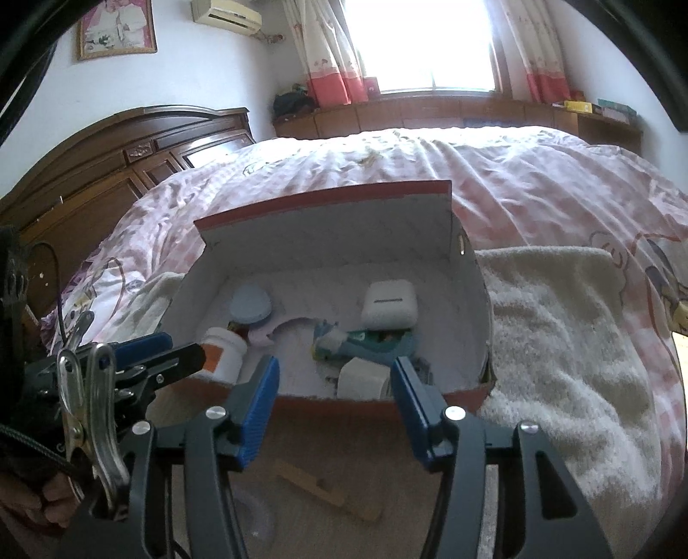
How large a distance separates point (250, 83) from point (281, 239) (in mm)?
2313

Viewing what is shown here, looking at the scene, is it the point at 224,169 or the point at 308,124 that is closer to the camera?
the point at 224,169

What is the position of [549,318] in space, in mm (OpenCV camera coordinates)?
(186, 21, 170)

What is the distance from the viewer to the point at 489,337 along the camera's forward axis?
0.419 feet

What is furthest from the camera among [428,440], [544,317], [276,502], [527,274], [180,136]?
[180,136]

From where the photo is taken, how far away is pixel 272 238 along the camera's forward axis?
0.894 ft

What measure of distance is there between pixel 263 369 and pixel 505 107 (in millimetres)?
2529

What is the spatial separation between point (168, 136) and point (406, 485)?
1625 millimetres

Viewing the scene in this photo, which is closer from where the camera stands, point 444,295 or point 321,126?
point 444,295

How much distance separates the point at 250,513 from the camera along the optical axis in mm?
130

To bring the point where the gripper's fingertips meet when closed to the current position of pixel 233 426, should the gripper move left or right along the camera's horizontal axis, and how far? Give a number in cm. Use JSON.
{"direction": "left", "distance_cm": 3.3}

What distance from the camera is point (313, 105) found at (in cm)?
195.4

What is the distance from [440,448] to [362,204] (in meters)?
0.20

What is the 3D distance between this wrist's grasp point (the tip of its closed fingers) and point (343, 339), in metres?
0.05

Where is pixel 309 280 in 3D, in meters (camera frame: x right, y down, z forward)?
(-0.025, -0.014, 0.280)

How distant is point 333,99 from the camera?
1.91m

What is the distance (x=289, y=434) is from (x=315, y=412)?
36 mm

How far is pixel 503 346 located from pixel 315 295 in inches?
7.06

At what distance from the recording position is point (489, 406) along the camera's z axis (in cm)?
14.4

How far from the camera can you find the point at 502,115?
1.47m

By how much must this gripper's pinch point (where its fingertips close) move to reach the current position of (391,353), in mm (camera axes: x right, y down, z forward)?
(38, 3, 39)

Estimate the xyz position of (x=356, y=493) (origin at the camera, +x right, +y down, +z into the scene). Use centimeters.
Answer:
(1.5, 12.6, 13.1)

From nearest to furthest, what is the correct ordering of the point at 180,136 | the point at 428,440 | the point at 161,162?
the point at 428,440 → the point at 161,162 → the point at 180,136

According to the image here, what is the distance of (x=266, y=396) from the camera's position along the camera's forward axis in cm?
9.3

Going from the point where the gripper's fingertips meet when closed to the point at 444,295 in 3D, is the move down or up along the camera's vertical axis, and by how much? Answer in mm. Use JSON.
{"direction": "up", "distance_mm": 35}

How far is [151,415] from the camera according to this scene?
0.20 m

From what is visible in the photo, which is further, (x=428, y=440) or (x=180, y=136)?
(x=180, y=136)
